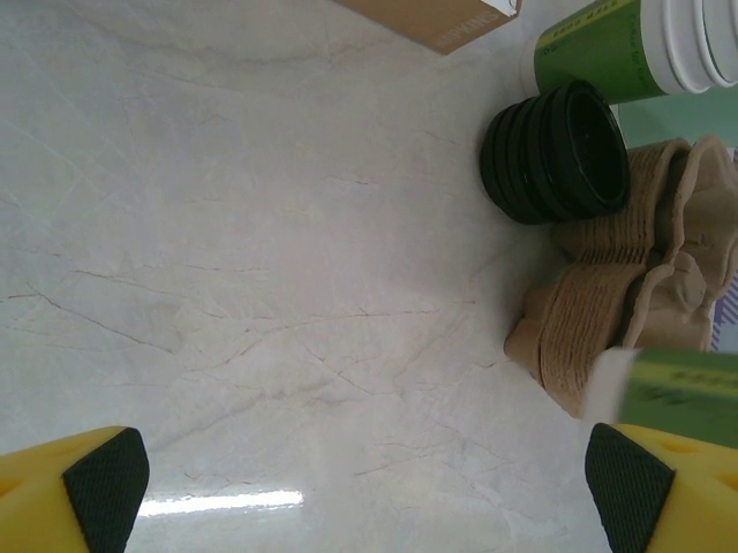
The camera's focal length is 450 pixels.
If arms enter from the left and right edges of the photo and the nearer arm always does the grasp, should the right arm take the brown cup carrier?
yes

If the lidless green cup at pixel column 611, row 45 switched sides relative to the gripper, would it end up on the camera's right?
no

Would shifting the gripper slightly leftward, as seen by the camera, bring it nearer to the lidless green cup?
no

